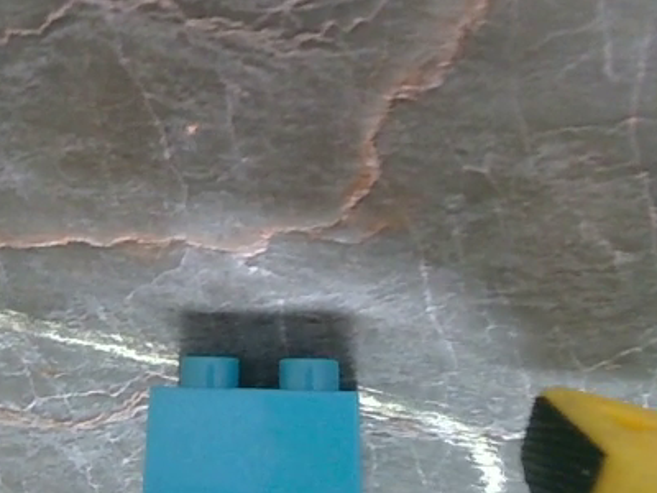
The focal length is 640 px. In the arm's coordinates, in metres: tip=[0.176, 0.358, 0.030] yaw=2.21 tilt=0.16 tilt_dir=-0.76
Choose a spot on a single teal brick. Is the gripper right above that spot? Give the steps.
Single teal brick: at (248, 485)
Spot straight below the gripper: (257, 417)
Offset right in the picture: about 0.000 m
Offset up in the picture: about -0.007 m
Picture right, in the arm's axes = (cos(yaw), sin(yaw)) = (cos(2.21), sin(2.21)) = (-0.597, 0.803)
Picture up, in the arm's axes = (-sin(yaw), cos(yaw)) = (-0.803, -0.597)
Move = offset right * picture right + offset up * picture up = 0.000 * (-0.597, 0.803) + (-0.007) * (-0.803, -0.597) = (0.006, 0.004) m
New position = tip + move = (0.176, 0.358) + (0.006, 0.004) = (0.182, 0.362) m
Length of the move = sqrt(0.006^2 + 0.004^2) = 0.007 m
Lined up (within 0.02 m)? 0.007 < 0.02, so yes
